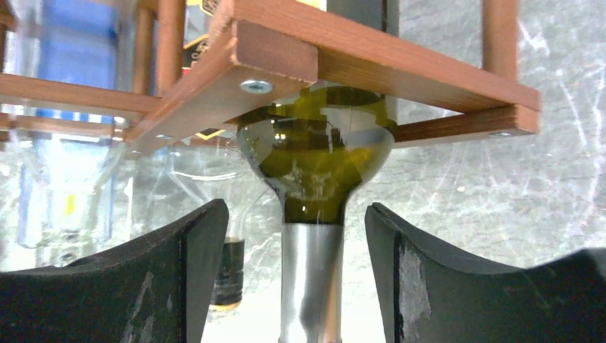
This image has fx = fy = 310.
[request] Measured horizontally, which side edge of the photo is a longer distance from the wine rack at (400,75): right or left?
[reply] left
[request] Of the two upright gridlines in a rule-of-thirds overlay, which one, right or left, is more distant from the wine rack at (400,75)?
[reply] left
